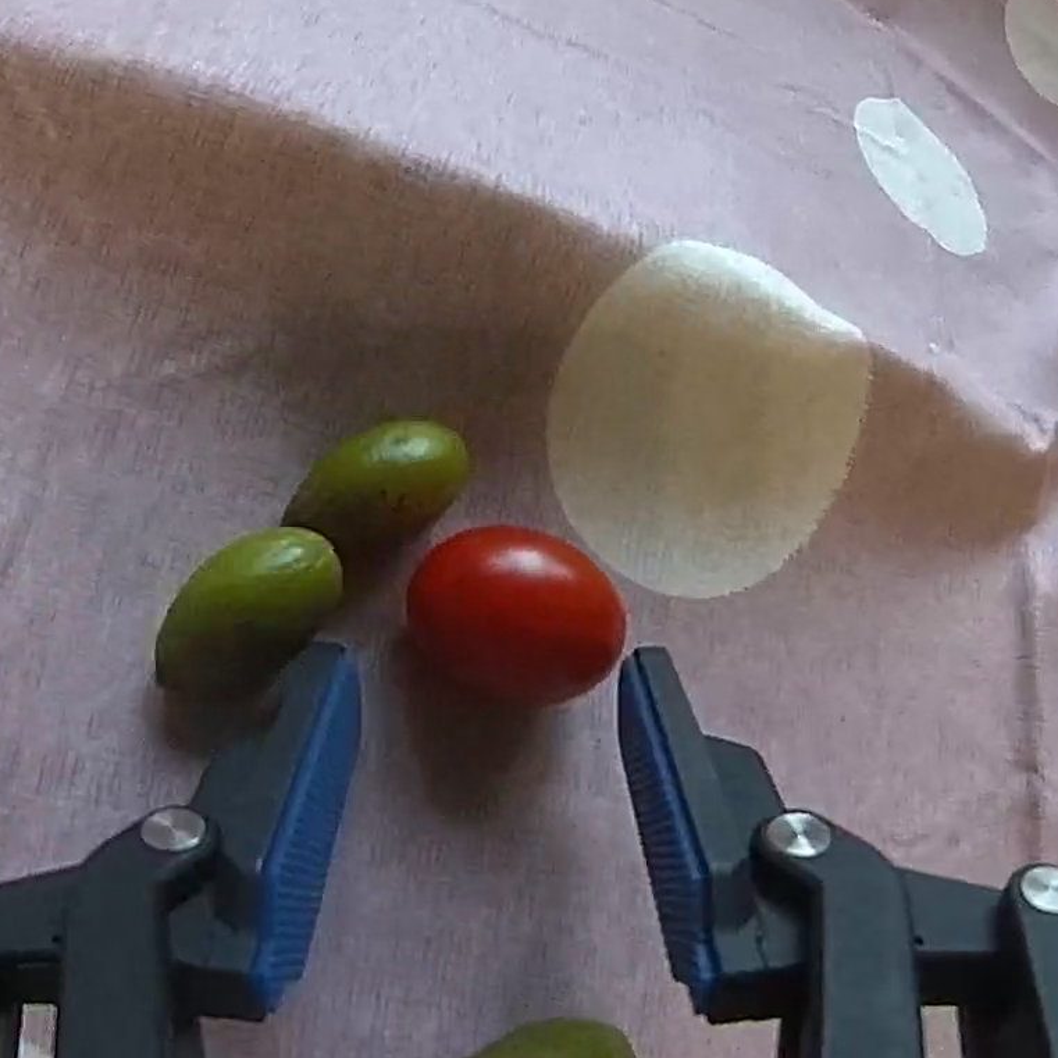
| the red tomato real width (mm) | 33 |
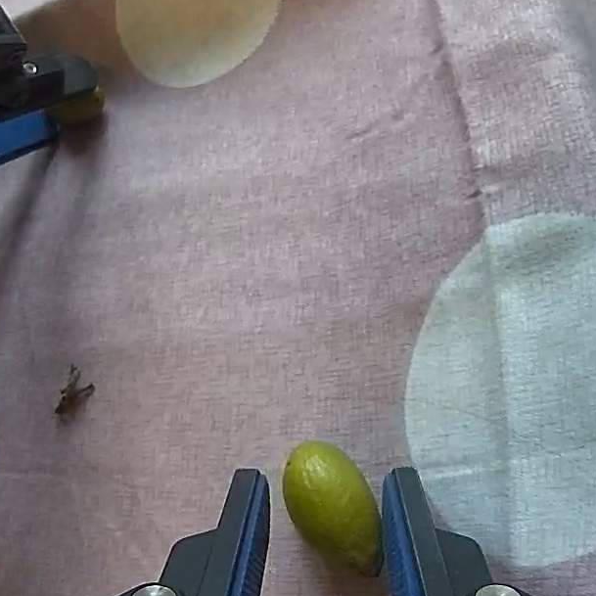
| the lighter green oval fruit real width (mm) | 17 |
